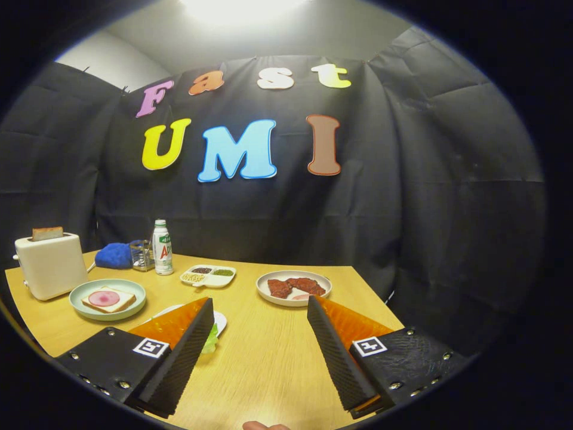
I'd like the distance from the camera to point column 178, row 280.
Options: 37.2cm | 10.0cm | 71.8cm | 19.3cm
37.2cm
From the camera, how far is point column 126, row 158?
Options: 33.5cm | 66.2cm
66.2cm
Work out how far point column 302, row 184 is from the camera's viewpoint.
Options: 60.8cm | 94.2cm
60.8cm
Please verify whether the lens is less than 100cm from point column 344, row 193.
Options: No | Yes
Yes
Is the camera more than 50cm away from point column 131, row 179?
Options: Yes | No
Yes
